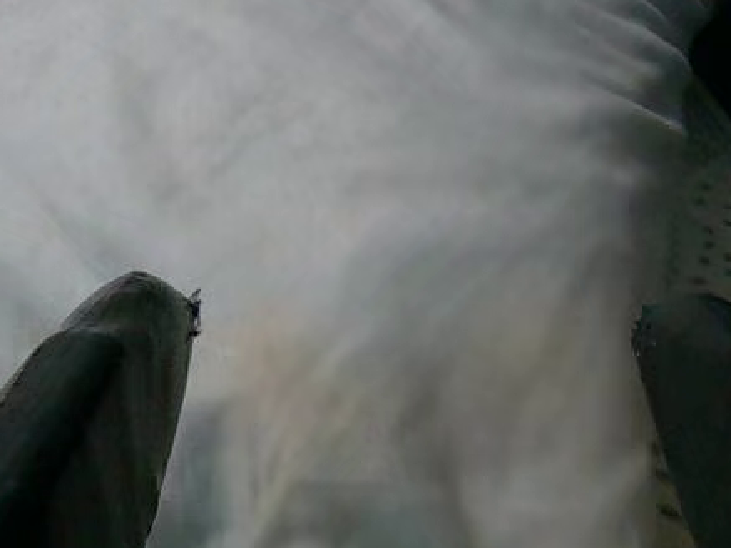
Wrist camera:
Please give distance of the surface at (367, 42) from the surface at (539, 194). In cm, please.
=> The surface at (367, 42) and the surface at (539, 194) are 7.2 centimeters apart.
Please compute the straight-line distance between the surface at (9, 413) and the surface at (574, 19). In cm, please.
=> Measured in 3D, the distance from the surface at (9, 413) to the surface at (574, 19) is 24.5 centimeters.
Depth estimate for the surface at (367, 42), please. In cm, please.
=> The distance between the lens and the surface at (367, 42) is 20.2 centimeters.
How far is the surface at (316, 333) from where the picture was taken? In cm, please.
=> Along the camera's viewing axis, the surface at (316, 333) is 14.1 centimeters out.
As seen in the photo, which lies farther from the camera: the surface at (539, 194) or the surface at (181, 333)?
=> Looking at the surface at (539, 194) and the surface at (181, 333), the one further back is the surface at (539, 194).
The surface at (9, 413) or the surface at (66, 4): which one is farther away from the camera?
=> As for the surface at (9, 413) and the surface at (66, 4), the farther away is the surface at (66, 4).
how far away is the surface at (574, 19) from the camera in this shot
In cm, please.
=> In this image, the depth of the surface at (574, 19) is roughly 25.4 centimeters.
